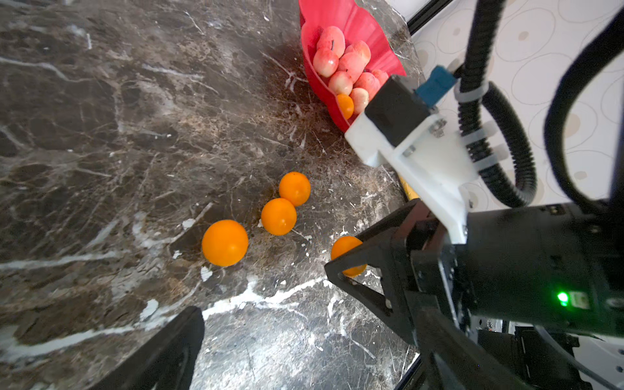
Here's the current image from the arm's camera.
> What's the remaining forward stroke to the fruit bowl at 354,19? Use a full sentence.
Measured along the approach axis, the fingertips are short of the fruit bowl at 354,19 by 0.380m.
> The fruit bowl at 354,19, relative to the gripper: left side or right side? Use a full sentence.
Relative to the gripper, the fruit bowl at 354,19 is on the right.
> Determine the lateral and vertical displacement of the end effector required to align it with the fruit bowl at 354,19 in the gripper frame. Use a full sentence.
To line the gripper up with the fruit bowl at 354,19 in its own frame, it should move 0.075m right and 0.166m up.
